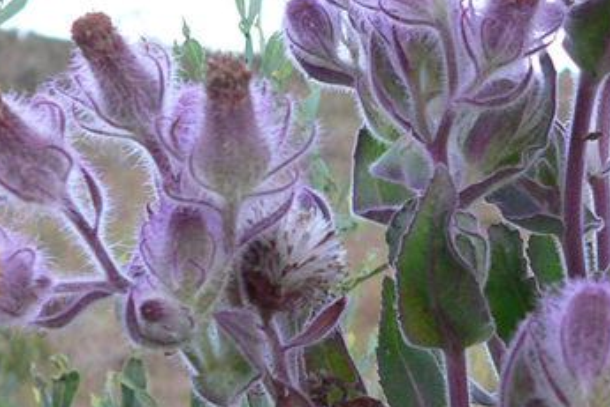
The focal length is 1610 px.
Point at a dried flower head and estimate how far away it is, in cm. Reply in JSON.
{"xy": [294, 259], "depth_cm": 22.8}
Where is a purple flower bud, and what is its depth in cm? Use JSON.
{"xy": [589, 402], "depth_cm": 20.7}
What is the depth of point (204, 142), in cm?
22.4
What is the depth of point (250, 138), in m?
0.224
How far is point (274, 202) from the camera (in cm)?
23.3
